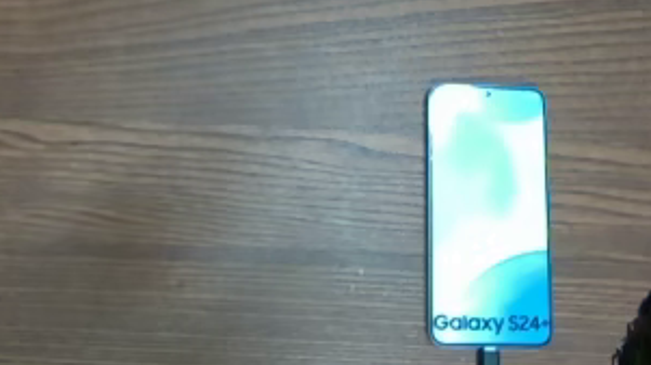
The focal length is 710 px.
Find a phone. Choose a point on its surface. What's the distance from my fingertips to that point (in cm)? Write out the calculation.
Where the fingertips would meet: at (291, 348), depth ≈ 9.5 cm
Phone: at (485, 119), depth ≈ 44.1 cm
Forward = object depth - fingertip depth = 44.1 - 9.5 = 34.6 cm
Right of the fingertips ≈ 11.9 cm
Down from the fingertips ≈ -2.1 cm
Total distance = √(forward² + right² + down²) = √(34.6² + 11.9² + (-2.1)²) = 36.6 cm
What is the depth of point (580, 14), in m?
0.467
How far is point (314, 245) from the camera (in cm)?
42.7
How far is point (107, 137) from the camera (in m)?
0.427
